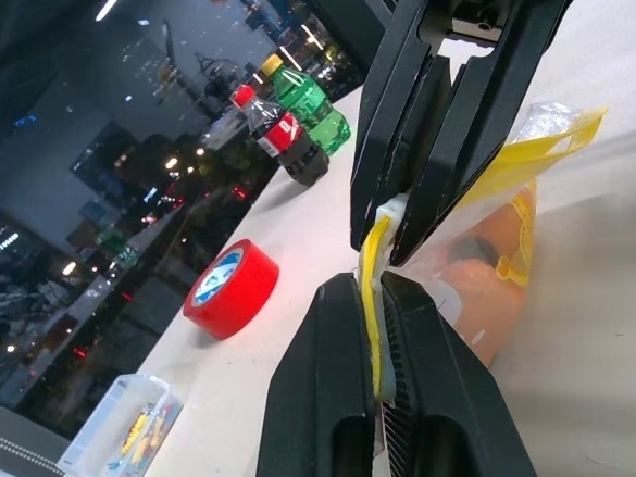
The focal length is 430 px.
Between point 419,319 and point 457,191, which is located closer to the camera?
point 419,319

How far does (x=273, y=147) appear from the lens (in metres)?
0.567

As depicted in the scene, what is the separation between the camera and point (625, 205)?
203 millimetres

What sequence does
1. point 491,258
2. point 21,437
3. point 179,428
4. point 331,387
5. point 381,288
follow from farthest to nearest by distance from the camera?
point 21,437
point 179,428
point 491,258
point 381,288
point 331,387

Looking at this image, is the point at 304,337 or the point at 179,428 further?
the point at 179,428

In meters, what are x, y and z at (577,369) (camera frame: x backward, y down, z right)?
(-0.167, 0.053, 0.104)

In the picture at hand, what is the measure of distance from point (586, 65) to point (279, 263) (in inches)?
13.16

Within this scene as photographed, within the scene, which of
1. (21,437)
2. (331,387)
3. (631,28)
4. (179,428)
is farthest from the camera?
(21,437)

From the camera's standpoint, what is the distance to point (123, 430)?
17.47 inches

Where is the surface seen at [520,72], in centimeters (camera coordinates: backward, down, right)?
(-9.7, -3.8, 4.6)

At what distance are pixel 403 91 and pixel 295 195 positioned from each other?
513 mm

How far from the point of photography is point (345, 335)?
0.231ft

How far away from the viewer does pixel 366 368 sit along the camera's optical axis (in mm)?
65

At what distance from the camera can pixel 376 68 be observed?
0.358 feet

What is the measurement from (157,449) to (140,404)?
0.284 ft

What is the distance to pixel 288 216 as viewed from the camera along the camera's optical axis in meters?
0.569

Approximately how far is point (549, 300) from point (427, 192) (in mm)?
136

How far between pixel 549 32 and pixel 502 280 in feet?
0.384

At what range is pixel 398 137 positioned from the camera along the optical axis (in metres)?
0.103

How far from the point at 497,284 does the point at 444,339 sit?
131mm

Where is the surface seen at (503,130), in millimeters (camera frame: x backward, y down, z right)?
(-96, -24, 42)

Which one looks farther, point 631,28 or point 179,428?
point 179,428

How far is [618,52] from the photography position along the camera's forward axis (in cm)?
28.8
